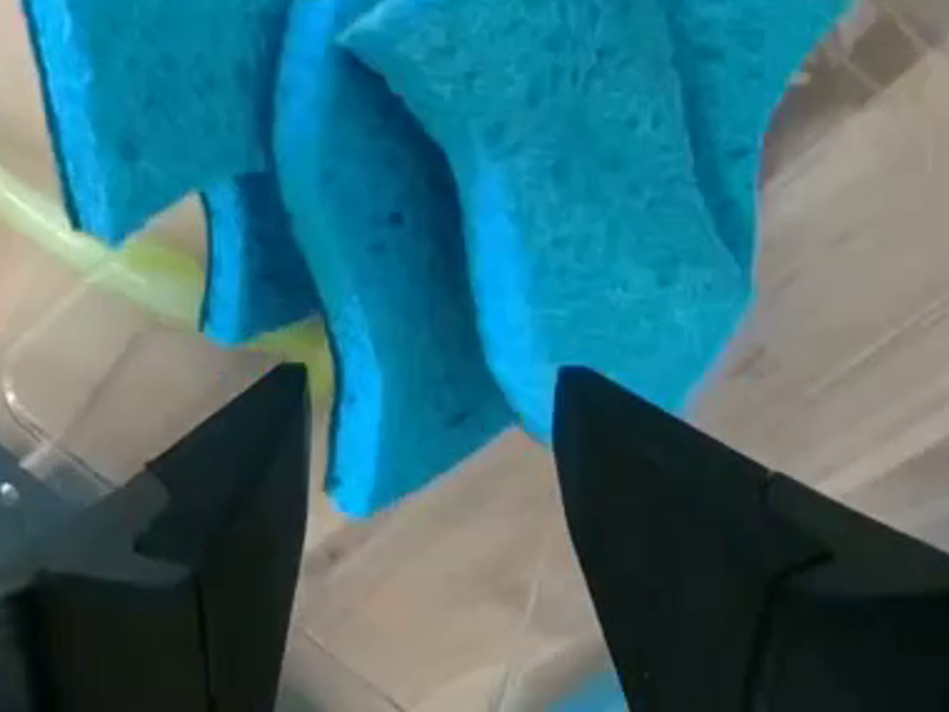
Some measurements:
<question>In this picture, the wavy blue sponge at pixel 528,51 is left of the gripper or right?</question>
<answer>right</answer>
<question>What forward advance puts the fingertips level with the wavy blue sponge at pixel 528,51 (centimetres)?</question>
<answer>approximately 4.9 centimetres</answer>
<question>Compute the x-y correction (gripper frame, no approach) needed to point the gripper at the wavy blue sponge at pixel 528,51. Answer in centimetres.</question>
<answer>right: 1.7 centimetres, up: 4.3 centimetres</answer>
